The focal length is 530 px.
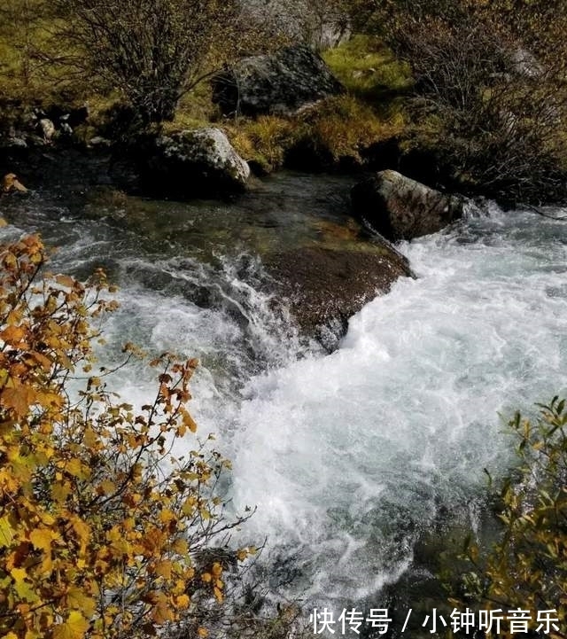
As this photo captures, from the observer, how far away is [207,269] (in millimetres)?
7535

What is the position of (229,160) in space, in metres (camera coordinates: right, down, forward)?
(-1.01, -2.99, 10.04)

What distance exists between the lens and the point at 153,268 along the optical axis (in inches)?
295

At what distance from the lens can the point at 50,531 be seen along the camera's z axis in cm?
185

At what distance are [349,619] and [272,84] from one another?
12564 millimetres

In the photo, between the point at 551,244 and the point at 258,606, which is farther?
the point at 551,244

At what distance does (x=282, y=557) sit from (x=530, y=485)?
243cm

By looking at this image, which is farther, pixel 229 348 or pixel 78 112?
pixel 78 112

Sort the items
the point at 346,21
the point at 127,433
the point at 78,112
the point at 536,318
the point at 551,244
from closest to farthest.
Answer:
the point at 127,433 < the point at 536,318 < the point at 551,244 < the point at 78,112 < the point at 346,21

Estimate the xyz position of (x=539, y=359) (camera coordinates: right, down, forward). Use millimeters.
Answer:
(3155, 490, 6551)

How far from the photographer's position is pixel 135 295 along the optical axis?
6922 millimetres

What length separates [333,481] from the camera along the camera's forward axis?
5.02 metres

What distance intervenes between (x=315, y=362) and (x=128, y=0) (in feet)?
27.6

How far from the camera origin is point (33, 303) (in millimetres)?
6605

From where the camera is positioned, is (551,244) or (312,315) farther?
(551,244)

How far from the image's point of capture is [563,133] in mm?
11148

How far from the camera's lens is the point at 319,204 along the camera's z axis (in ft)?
32.5

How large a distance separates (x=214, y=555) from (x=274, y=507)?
1.00m

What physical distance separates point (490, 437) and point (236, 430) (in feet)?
8.57

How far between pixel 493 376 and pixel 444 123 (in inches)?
291

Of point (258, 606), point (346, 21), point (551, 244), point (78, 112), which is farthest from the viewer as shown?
point (346, 21)

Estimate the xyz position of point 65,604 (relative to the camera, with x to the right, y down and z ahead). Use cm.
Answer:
(-73, 95, 178)

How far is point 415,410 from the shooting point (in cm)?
582
